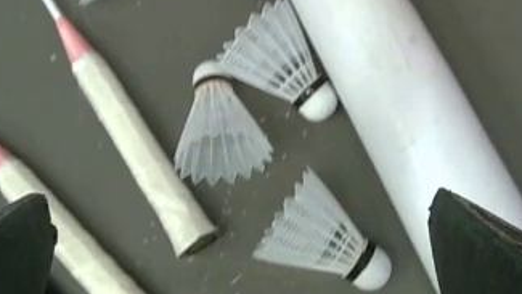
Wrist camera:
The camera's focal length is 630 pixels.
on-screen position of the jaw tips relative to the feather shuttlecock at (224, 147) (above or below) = Below.
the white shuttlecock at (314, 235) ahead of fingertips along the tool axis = 4 inches.
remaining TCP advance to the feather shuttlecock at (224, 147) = 7 inches.
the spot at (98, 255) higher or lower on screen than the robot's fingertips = Lower.
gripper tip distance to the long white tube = 9 inches.
